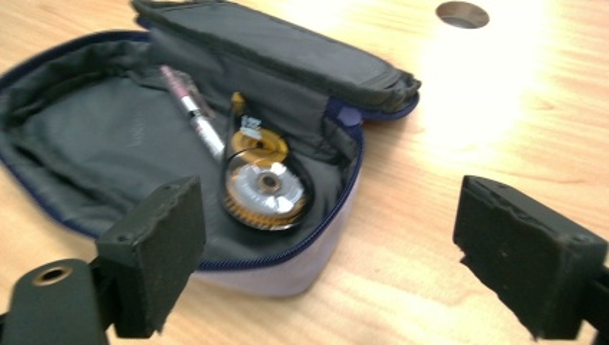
Query: So which is further, the slim metallic pen near (196, 120) or the round correction-tape dispenser near (265, 184)?
Result: slim metallic pen
Query: What distance is pixel (309, 314) from the camera at? I need it in cm. Leave out the unit.
Result: 15.2
Query: I'd like to know the distance between pixel (342, 45) and the slim metallic pen near (196, 120). I need it in cm. Leave out the unit.
Result: 12.3
Query: Need the farther of pixel (388, 289) and pixel (467, 155) from the camera.
Result: pixel (467, 155)
Query: Is pixel (407, 224) more distant from the camera than 10 centimetres? True or false?
Result: true
Query: What's the range from the camera to pixel (405, 245)? I need it in cm. Leave out the unit.
Result: 17.1
Query: Say how far pixel (407, 224) is from pixel (309, 314). I need it in cm. Leave out the unit.
Result: 7.3
Query: So how far away from us is pixel (342, 45) in this picture? I need it in cm. Leave out the unit.
Result: 23.6
